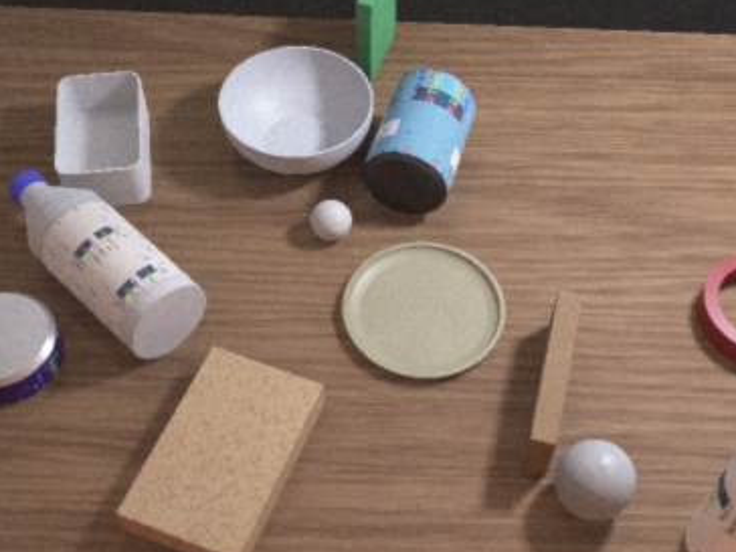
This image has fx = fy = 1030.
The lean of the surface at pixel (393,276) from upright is 89 degrees.
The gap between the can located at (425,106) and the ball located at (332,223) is 2.5 cm.
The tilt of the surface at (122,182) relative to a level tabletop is 90 degrees.
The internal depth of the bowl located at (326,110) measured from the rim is 5.1 cm.
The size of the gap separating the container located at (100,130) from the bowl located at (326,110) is 6.7 cm.
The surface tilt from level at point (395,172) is 90 degrees.
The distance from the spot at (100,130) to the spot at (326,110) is 20.4 cm.
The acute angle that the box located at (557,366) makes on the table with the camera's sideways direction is 75 degrees.
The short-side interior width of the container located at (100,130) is 6.7 cm.
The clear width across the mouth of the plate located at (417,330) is 12.3 cm.
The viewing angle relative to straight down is 36 degrees.
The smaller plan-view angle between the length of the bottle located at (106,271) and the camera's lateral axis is 45 degrees.
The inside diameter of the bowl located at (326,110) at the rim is 12.9 cm.
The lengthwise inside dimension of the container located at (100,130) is 11.1 cm.
